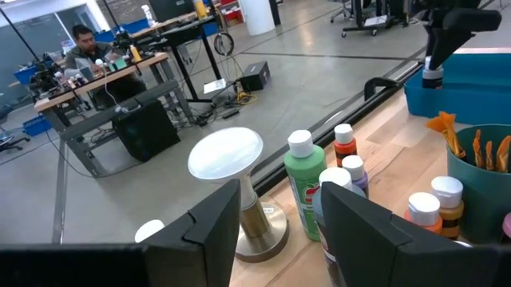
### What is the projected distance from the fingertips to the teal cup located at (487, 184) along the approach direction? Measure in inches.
4.8 inches

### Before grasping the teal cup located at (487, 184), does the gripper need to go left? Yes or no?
No

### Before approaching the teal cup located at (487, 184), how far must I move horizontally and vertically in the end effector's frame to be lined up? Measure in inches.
Right by 8.2 inches, then down by 2.5 inches

